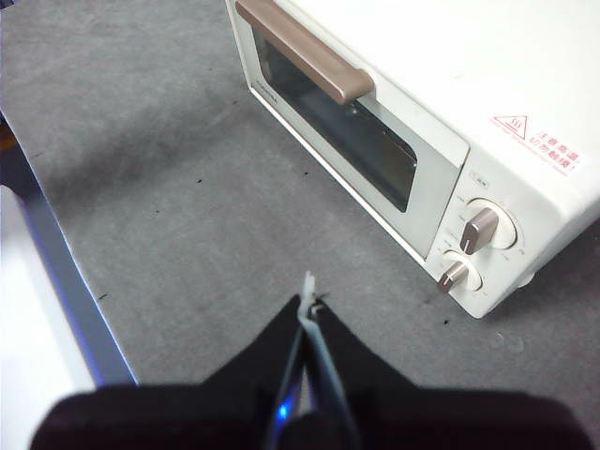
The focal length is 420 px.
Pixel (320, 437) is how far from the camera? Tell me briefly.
3.7 inches or so.
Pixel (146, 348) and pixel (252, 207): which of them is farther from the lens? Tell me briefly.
It would be pixel (252, 207).
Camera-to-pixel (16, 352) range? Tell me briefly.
15.7 inches or so.
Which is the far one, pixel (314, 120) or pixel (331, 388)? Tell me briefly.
My answer is pixel (314, 120).
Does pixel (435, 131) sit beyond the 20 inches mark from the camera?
No
